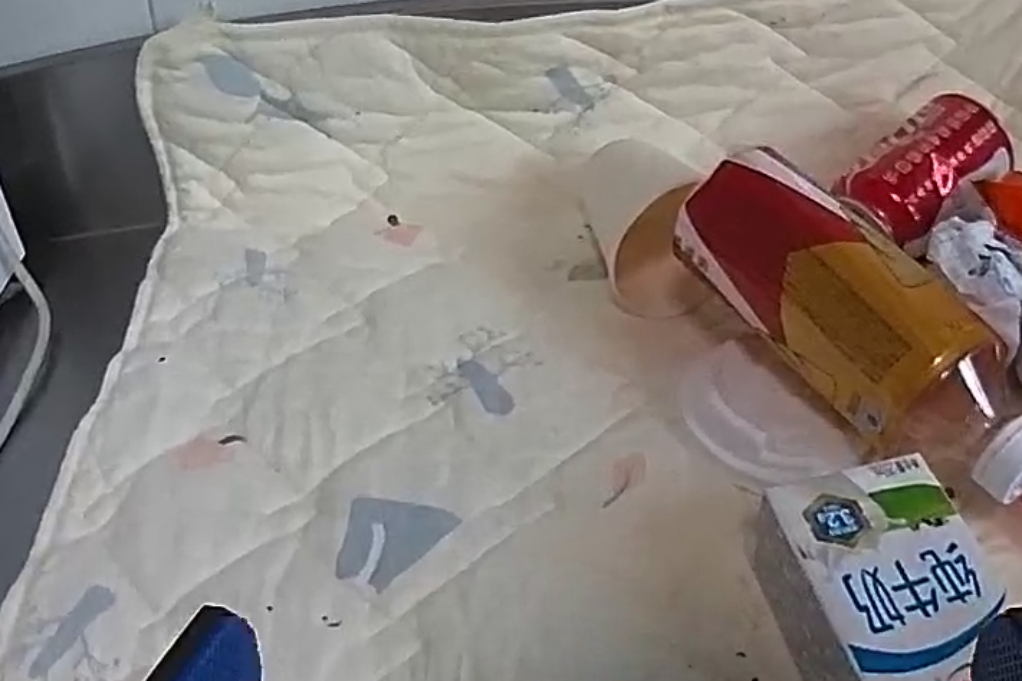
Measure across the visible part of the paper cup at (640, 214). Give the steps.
Real size ≈ 9.0 cm
Edges: (638, 140), (644, 317)
Apparent size = √((644 - 638)² + (317 - 140)²) = 177 px
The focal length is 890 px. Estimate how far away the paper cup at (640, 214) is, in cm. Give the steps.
Depth = focal length × real size / apparent size = 890 × 9.0 / 177 = 45.3 cm
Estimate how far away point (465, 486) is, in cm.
34.7
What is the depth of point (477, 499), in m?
0.343
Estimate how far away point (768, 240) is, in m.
0.347
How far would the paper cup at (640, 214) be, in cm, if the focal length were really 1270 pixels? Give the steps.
Depth = focal length × real size / apparent size = 1270 × 9.0 / 177 = 64.6 cm
